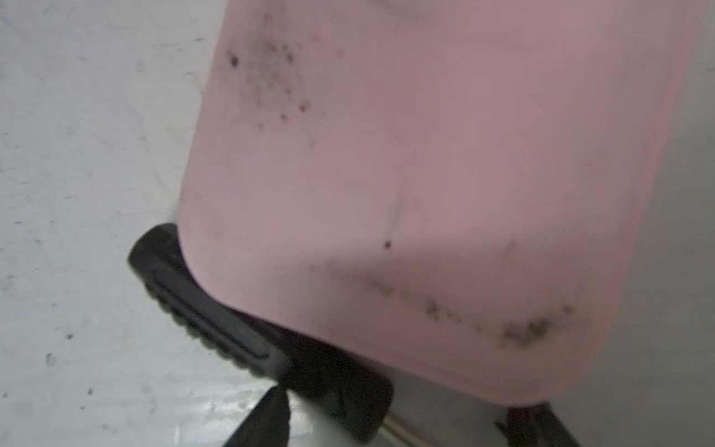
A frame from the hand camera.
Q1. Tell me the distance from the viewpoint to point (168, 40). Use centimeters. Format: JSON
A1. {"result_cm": 10.9}

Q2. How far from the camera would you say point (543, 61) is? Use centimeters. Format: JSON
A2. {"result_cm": 6.3}

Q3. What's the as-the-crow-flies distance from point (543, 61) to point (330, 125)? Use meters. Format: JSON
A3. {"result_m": 0.042}

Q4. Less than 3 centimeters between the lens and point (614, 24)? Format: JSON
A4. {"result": false}

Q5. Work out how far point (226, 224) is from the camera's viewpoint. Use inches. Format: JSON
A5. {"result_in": 3.1}

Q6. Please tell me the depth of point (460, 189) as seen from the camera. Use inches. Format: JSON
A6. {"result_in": 2.7}

